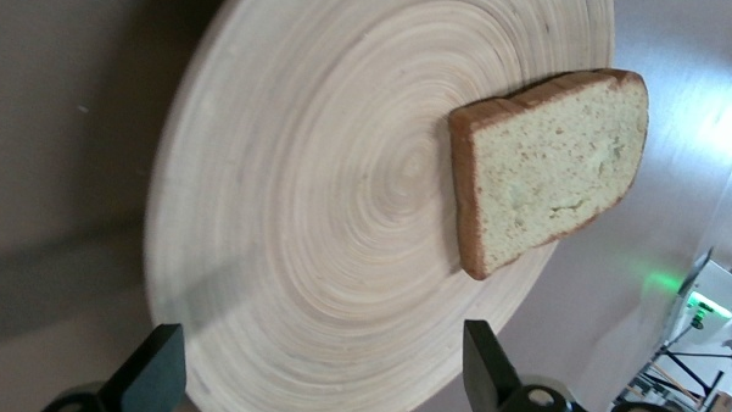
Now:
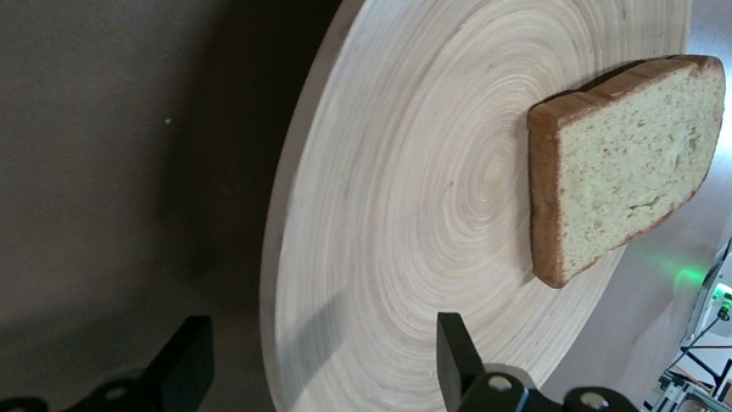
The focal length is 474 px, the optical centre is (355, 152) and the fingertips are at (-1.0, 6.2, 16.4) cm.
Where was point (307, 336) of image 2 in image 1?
[197, 296]
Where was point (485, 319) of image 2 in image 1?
[407, 305]
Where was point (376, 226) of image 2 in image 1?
[281, 209]
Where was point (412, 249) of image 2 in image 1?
[323, 233]
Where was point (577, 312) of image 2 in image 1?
[505, 304]
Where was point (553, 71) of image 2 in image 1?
[475, 78]
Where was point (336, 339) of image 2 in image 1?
[234, 304]
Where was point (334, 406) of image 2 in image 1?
[230, 364]
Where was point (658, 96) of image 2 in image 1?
[576, 107]
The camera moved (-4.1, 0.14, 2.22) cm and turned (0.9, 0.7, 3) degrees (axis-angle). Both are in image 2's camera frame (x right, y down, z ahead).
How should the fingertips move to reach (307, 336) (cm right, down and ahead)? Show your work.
In image 1: (197, 296)
Lens distortion: small
Without the rotation = (197, 296) rotated by (-0.9, -0.7, -3) degrees = (198, 313)
Parallax in x = 198 - 307 = -109 px
Pixels from centre = 198 - 355 = -157 px
Depth = (focal length * move right - pixels from centre * move ahead) / parallax = (474 * (-4.1) - (-157) * 2.22) / (-109) = (-1943.4 - (-348.54)) / (-109) = -1594.86 / (-109) = 14.6 cm
Right of the camera = (x - centre x) * depth / focal length = (307 - 355) * 14.6 / 474 = -1.5 cm
Down from the camera = (y - centre y) * depth / focal length = (336 - 152) * 14.6 / 474 = 5.7 cm
Offset = (right, down, depth) - fingertips = (-1.5, 5.7, 14.6) - (-1.0, 6.2, 16.4) = (-0.5, -0.5, -1.8) cm
Between the fingers? yes
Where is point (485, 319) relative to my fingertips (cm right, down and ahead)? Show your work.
In image 1: (407, 305)
Lens distortion: small
Without the rotation = (407, 305) rotated by (-0.9, -0.7, -3) degrees = (410, 310)
Parallax in x = 410 - 485 = -75 px
Pixels from centre = 410 - 355 = 55 px
Depth = (focal length * move right - pixels from centre * move ahead) / parallax = (474 * (-4.1) - 55 * 2.22) / (-75) = (-1943.4 - 122.1) / (-75) = -2065.5 / (-75) = 27.5 cm
Right of the camera = (x - centre x) * depth / focal length = (485 - 355) * 27.5 / 474 = 7.5 cm
Down from the camera = (y - centre y) * depth / focal length = (319 - 152) * 27.5 / 474 = 9.7 cm
Offset = (right, down, depth) - fingertips = (7.5, 9.7, 27.5) - (-1.0, 6.2, 16.4) = (8.5, 3.5, 11.1) cm
Between the fingers? no
